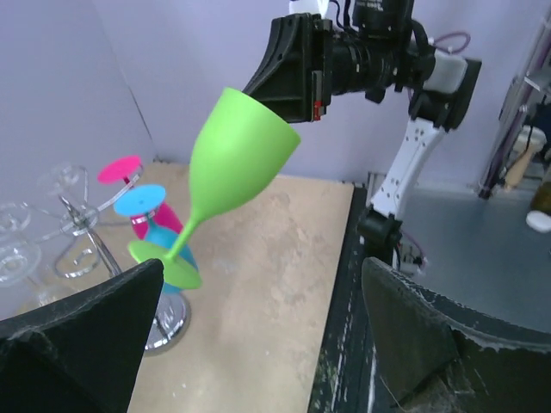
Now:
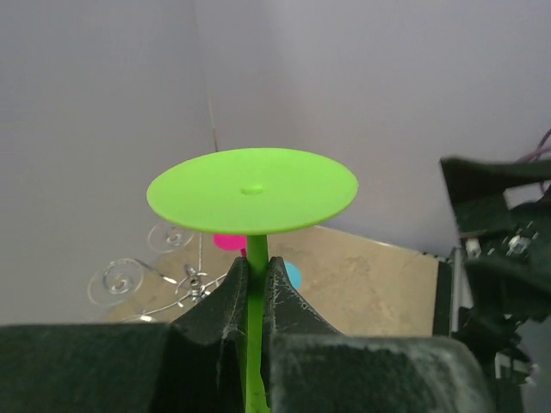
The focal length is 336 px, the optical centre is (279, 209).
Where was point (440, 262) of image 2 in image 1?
[356, 188]
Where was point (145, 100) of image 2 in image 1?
[39, 64]
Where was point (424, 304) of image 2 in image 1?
[337, 225]
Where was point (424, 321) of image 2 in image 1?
[335, 239]
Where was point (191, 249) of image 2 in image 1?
hidden
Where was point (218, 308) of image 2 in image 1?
on the gripper
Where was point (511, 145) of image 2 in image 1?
hidden
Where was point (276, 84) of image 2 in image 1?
[174, 35]
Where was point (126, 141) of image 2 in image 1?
[27, 107]
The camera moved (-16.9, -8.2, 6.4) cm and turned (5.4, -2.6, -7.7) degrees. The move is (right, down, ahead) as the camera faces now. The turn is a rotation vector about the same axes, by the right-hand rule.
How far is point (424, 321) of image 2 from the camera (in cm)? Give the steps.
Match in image 1: (335, 239)
Lens distortion: small
With the camera's turn undone = (335, 239) rotated by (-5.4, 2.6, 7.7) degrees = (345, 280)
Parallax in x = 345 - 424 = -79 px
Pixels from centre = 345 - 279 = 66 px
Depth = (focal length * move right - pixels from centre * move ahead) / parallax = (336 * (-16.9) - 66 * 6.4) / (-79) = (-5678.4 - 422.4) / (-79) = -6100.8 / (-79) = 77.2 cm
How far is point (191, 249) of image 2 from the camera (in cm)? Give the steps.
Match in image 1: hidden, so can't triangulate
Depth by eye ≈ 94.9 cm
